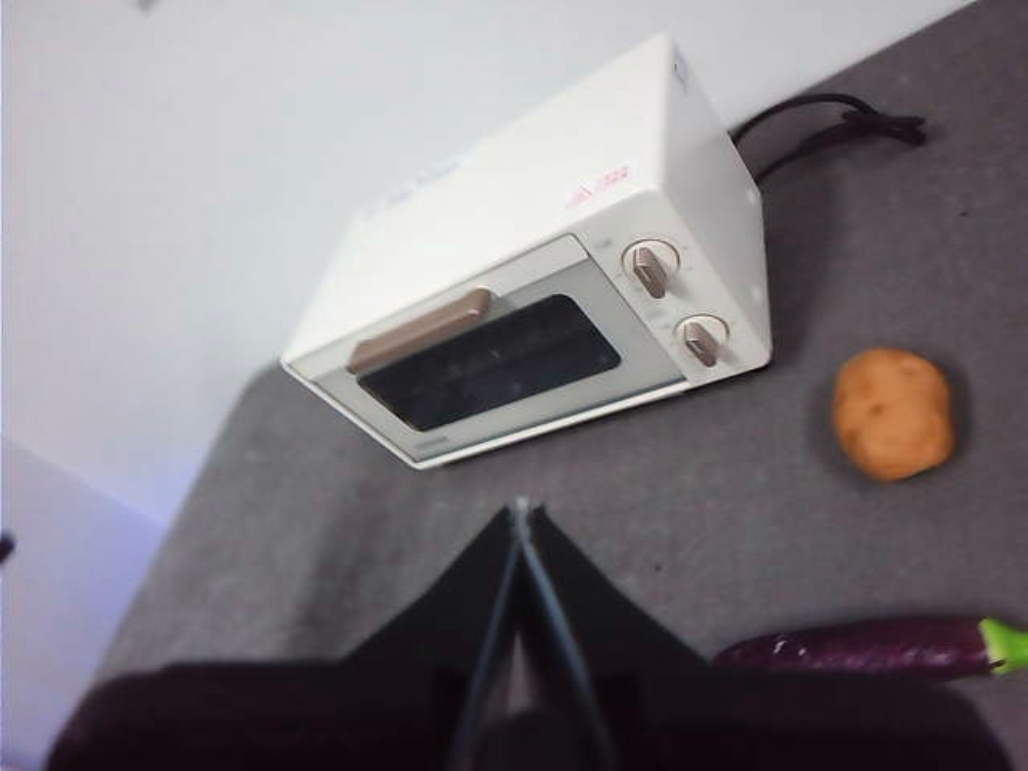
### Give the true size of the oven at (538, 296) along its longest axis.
413 millimeters.

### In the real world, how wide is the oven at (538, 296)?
256 millimeters.

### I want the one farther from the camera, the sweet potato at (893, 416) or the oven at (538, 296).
The oven.

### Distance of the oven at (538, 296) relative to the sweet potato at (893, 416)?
238 millimeters.

